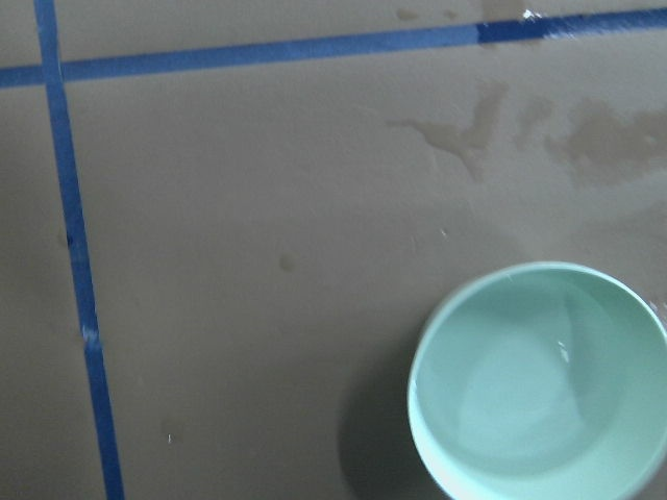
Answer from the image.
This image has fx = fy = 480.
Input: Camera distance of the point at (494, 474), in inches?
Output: The depth is 9.7in.
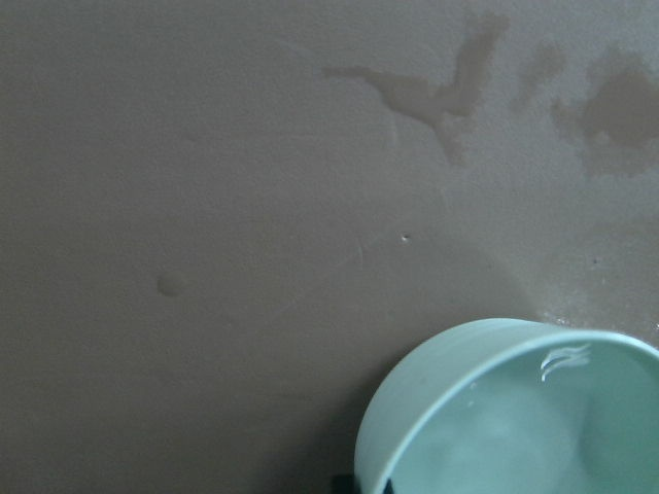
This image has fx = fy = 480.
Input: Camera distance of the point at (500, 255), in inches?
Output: The depth is 6.9in.
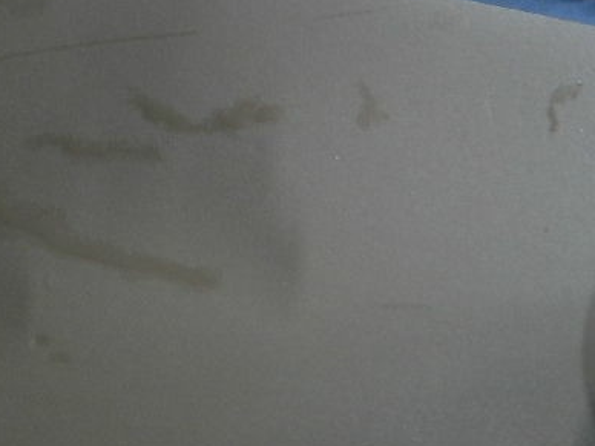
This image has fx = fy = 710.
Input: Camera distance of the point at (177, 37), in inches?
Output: The depth is 8.9in.
